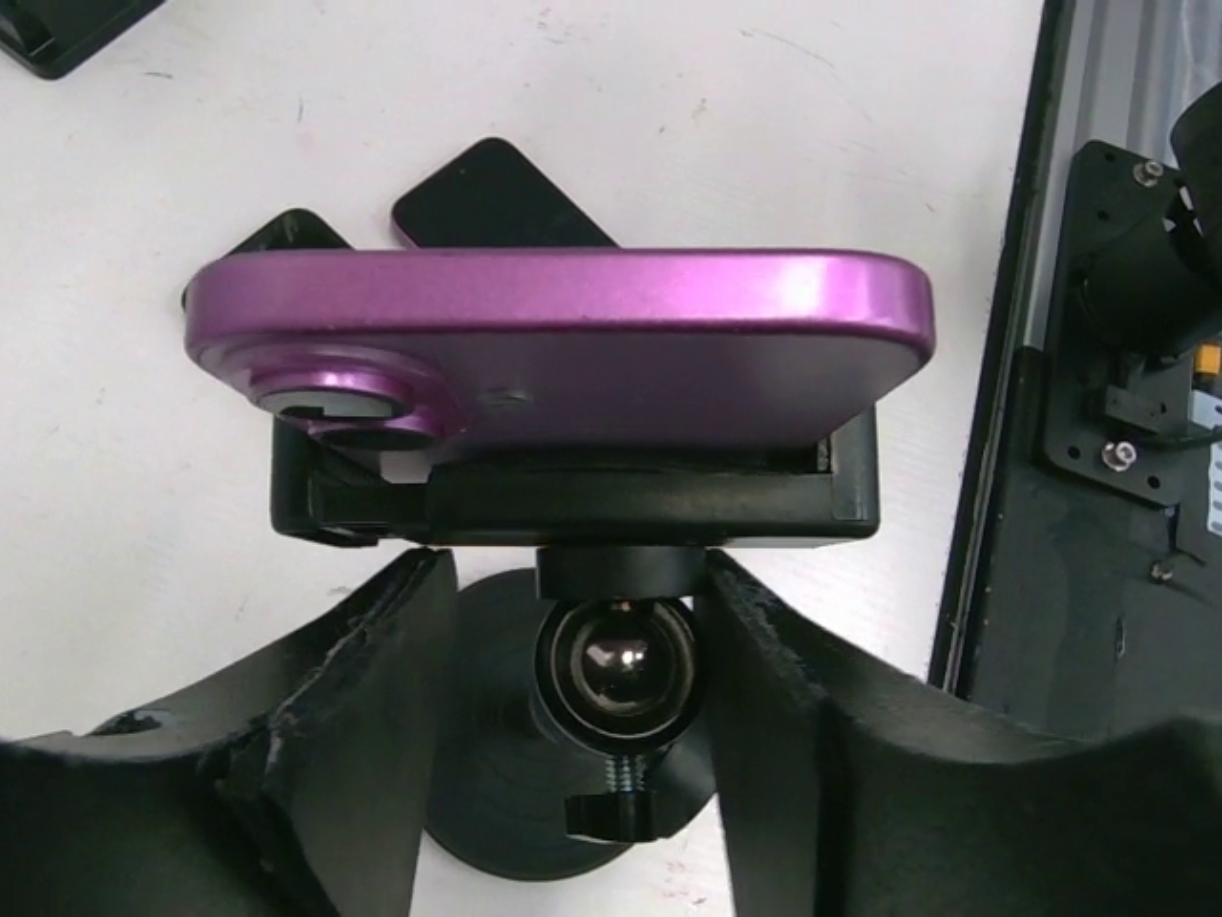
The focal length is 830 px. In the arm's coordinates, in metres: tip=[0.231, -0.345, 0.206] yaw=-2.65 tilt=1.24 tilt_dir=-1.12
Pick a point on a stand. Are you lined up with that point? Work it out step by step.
Stand: pixel (598, 501)
Where the gripper would land if lowered vertically: (569, 570)
Offset right in the picture ≈ 0.000 m
Offset up in the picture ≈ 0.001 m
Picture right, in the arm's axes = (cos(yaw), sin(yaw)) = (cos(-2.65), sin(-2.65)) = (-0.882, -0.472)
Picture up, in the arm's axes = (-sin(yaw), cos(yaw)) = (0.472, -0.882)
Move = offset right · picture right + offset up · picture up = 0.000 · (-0.882, -0.472) + 0.001 · (0.472, -0.882) = (0.000, -0.001) m
New position = tip + move = (0.231, -0.345) + (0.000, -0.001) = (0.231, -0.346) m
Length of the move = √(0.000² + (-0.001)²) = 0.001 m
Lined up (within 0.02 m)? 0.001 < 0.02, so yes
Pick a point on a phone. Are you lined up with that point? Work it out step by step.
Phone: pixel (560, 335)
Where the gripper would land if lowered vertically: (569, 570)
Offset right in the picture ≈ -0.009 m
Offset up in the picture ≈ 0.004 m
Picture right, in the arm's axes = (cos(yaw), sin(yaw)) = (cos(-2.65), sin(-2.65)) = (-0.882, -0.472)
Picture up, in the arm's axes = (-sin(yaw), cos(yaw)) = (0.472, -0.882)
Move = offset right · picture right + offset up · picture up = -0.009 · (-0.882, -0.472) + 0.004 · (0.472, -0.882) = (0.010, 0.001) m
New position = tip + move = (0.231, -0.345) + (0.010, 0.001) = (0.241, -0.344) m
Length of the move = √(0.010² + 0.001²) = 0.010 m
Lined up (within 0.02 m)? 0.010 < 0.02, so yes
